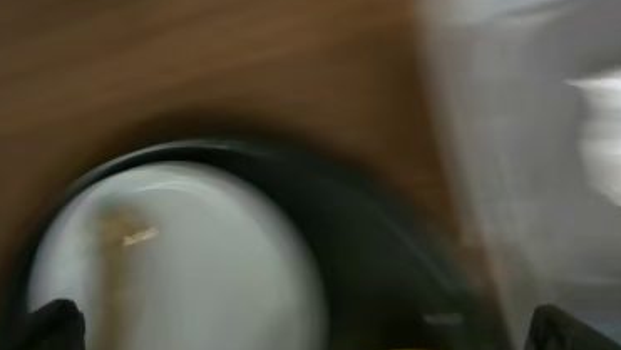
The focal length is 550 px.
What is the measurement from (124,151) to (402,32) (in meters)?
0.198

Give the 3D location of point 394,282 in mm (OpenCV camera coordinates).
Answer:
(48, 62, 322)

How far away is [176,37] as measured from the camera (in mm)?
347

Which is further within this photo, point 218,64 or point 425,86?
point 218,64

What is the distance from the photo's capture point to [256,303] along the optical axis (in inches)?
13.49

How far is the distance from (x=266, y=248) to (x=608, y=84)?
210 mm

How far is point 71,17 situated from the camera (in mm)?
366

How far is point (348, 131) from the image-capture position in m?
0.323

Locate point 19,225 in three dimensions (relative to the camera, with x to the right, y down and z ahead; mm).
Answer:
(-212, 36, 394)

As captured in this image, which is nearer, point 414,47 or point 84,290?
point 414,47

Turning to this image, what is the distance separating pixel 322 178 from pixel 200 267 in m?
0.100

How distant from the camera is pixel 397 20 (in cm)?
30.9

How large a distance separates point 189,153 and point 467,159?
0.163 m

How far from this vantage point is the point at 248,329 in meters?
0.346

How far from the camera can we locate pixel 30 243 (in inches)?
14.55

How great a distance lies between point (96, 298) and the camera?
1.208 ft

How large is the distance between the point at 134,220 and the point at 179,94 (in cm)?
8.6

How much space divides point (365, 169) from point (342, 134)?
0.025m

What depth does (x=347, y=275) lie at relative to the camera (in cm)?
32.9

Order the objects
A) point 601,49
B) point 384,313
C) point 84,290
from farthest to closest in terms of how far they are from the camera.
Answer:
point 84,290, point 384,313, point 601,49

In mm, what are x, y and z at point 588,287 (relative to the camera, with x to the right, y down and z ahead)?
(148, 60, 297)

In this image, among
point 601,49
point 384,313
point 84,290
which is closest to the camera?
point 601,49

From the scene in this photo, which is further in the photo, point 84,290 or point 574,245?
point 84,290
